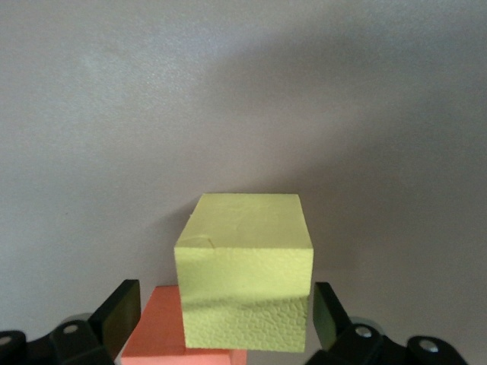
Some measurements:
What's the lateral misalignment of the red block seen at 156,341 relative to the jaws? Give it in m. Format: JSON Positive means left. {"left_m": 0.041}
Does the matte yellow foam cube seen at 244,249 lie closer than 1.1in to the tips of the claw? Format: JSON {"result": false}
